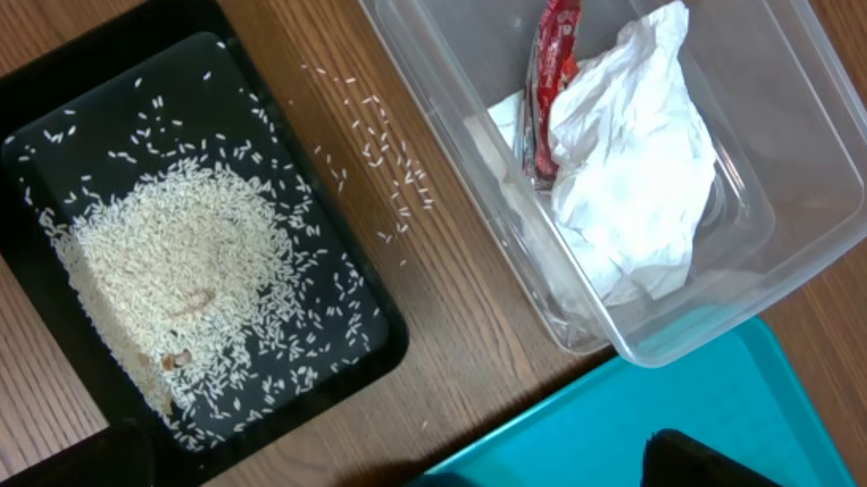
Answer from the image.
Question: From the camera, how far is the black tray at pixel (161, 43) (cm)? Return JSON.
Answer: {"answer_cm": 34}

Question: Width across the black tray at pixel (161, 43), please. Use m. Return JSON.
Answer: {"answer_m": 0.19}

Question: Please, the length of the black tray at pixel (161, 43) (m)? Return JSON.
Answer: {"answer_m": 0.28}

